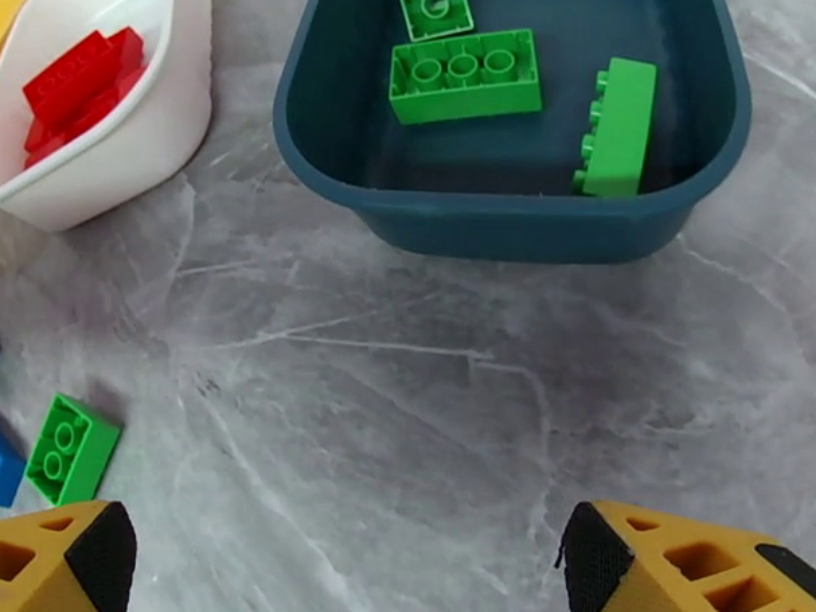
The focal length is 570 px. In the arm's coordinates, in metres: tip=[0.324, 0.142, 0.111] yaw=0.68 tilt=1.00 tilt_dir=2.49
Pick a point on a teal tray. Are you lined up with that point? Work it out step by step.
Teal tray: pixel (518, 214)
Where the gripper would land if lowered vertically: (457, 528)
Error right in the image: about 0.034 m
Error up in the image: about 0.080 m
Image right, in the arm's axes = (cos(yaw), sin(yaw)) = (cos(0.68), sin(0.68)) = (0.778, 0.629)
Image up, in the arm's axes = (-sin(yaw), cos(yaw)) = (-0.629, 0.778)
Move = error right * image right + error up * image up = 0.034 * (0.778, 0.629) + 0.080 * (-0.629, 0.778) = (-0.024, 0.084) m
New position = tip + move = (0.324, 0.142) + (-0.024, 0.084) = (0.300, 0.226) m
Length of the move = sqrt((-0.024)^2 + 0.084^2) = 0.087 m
Lined up (within 0.02 m)? 0.087 >= 0.02, so no
